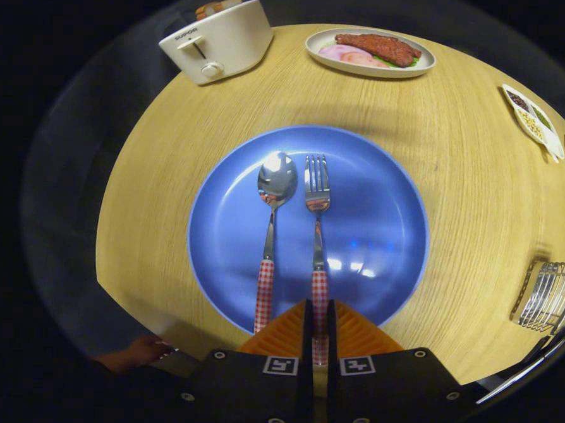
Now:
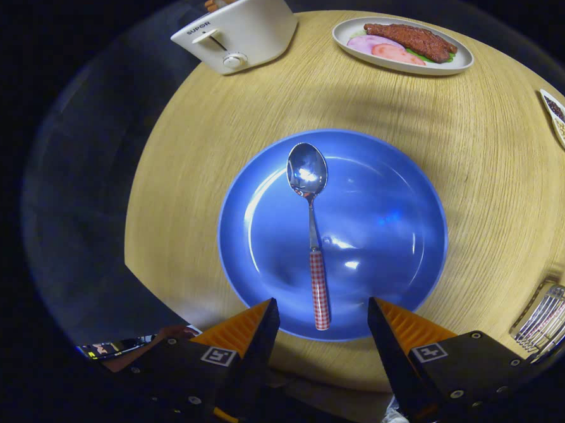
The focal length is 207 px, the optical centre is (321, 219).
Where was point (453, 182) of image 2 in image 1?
[423, 171]
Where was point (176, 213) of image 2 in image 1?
[147, 222]
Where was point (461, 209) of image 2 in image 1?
[435, 196]
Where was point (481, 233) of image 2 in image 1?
[460, 220]
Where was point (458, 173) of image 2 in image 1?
[427, 163]
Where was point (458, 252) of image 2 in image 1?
[439, 239]
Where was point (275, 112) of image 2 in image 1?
[247, 118]
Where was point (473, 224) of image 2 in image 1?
[450, 211]
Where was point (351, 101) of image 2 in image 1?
[319, 104]
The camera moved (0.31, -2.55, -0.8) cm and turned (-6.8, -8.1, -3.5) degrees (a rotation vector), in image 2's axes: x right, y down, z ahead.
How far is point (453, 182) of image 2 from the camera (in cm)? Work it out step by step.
Same point in image 1: (423, 171)
Lens distortion: too large to triangulate
Depth: about 16.9 cm
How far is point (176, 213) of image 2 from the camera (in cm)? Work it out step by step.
Same point in image 1: (147, 222)
Lens distortion: too large to triangulate
Depth: about 24.4 cm
